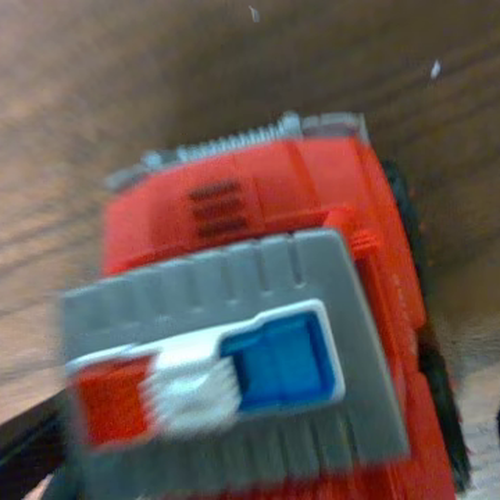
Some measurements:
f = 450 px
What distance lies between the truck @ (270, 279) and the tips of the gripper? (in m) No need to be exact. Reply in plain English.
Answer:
From the fingertips, the distance to the truck @ (270, 279) comes to 0.05 meters.
